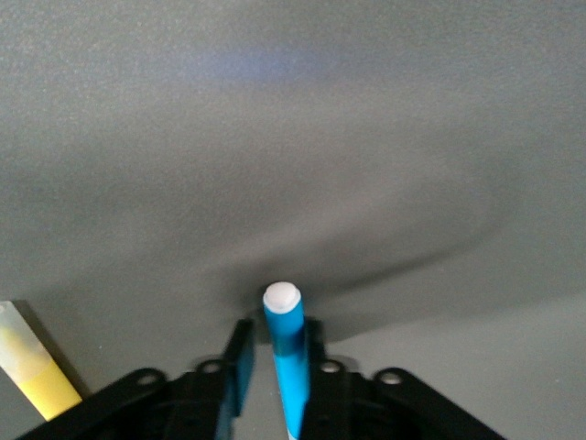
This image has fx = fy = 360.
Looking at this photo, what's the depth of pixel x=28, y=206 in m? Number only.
0.120

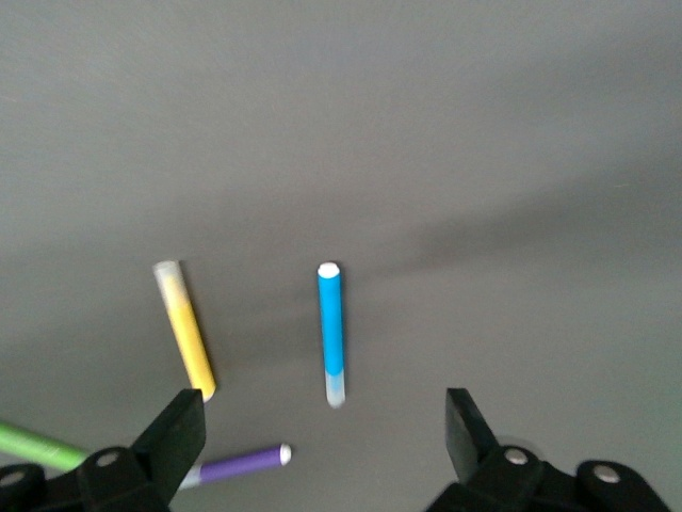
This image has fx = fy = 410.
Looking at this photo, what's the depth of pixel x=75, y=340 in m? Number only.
0.333

